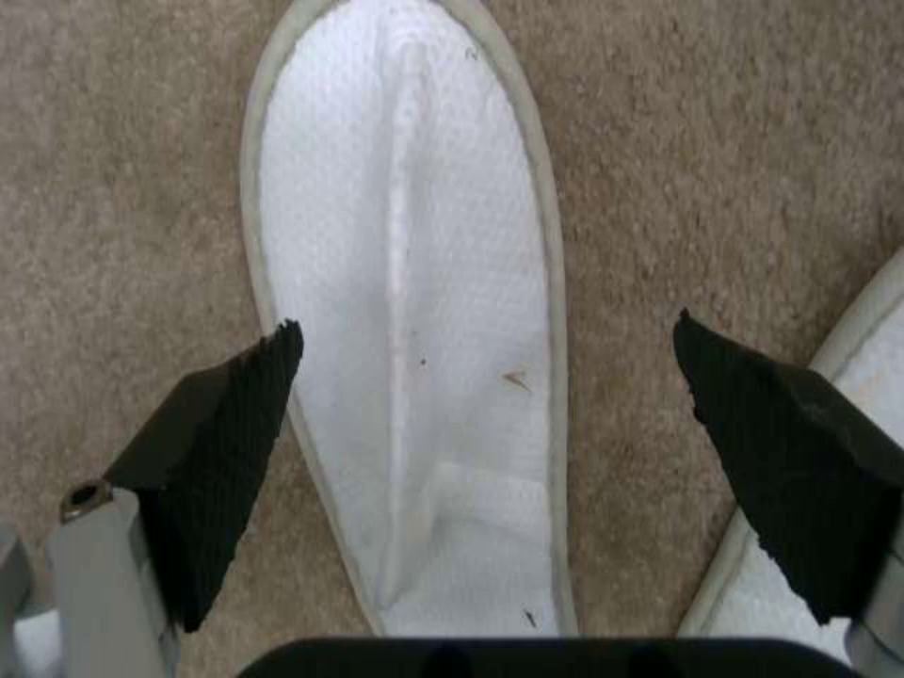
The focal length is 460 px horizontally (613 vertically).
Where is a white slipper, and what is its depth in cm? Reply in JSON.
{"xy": [400, 208], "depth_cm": 12.2}
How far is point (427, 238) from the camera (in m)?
0.132
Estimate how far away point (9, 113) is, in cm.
17.5
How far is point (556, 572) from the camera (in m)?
0.182
